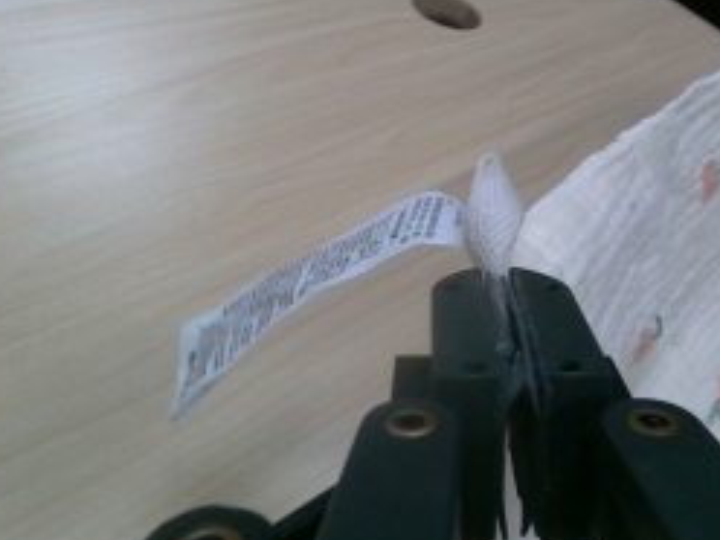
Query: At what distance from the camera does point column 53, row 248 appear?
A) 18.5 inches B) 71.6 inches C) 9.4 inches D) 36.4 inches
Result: C
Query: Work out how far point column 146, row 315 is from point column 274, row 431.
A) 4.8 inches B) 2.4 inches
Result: B
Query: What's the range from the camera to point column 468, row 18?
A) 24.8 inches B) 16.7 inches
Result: B
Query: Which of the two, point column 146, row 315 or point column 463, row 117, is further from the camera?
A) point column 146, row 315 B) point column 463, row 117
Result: B
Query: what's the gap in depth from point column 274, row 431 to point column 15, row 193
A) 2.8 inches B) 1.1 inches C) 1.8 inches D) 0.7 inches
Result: C
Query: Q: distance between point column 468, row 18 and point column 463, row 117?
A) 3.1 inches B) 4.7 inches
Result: B
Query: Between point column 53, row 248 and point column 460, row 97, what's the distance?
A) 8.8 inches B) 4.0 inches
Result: A
